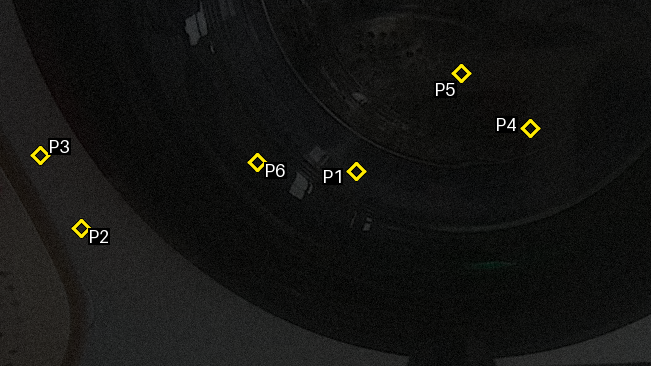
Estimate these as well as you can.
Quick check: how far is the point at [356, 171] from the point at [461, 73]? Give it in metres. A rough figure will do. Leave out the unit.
0.11

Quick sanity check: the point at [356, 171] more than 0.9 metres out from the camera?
nope

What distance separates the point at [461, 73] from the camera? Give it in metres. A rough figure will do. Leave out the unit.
0.43

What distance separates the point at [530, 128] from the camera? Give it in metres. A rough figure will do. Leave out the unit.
0.42

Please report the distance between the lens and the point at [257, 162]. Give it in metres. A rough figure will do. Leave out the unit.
0.45

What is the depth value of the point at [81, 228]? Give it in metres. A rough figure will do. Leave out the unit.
0.52

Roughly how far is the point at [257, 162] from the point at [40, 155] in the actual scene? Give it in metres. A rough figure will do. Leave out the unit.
0.17

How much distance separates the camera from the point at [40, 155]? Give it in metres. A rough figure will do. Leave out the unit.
0.50

